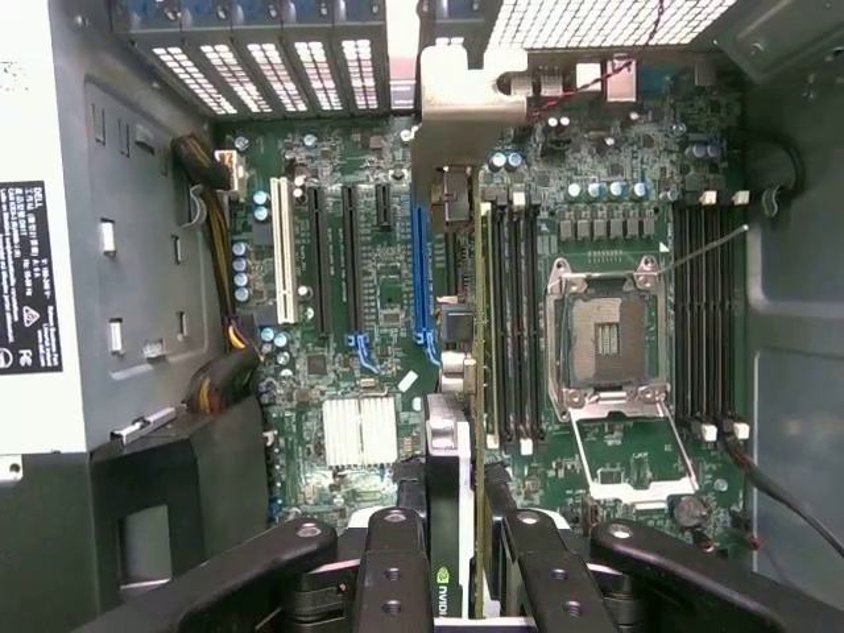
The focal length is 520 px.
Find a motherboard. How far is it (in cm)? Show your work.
Location: (602, 191)
Opposite edges: (242, 314), (742, 307)
Size in pixels = sqrt((742 - 242)^2 + (314 - 307)^2) = 500 px
True size: about 31.2 cm
Distance from the camera = focal length * true size / size in pixels = 520 * 31.2 / 500 = 32.4 cm
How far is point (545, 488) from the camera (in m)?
0.331
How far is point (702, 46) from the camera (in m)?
0.284
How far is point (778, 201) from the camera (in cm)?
30.2
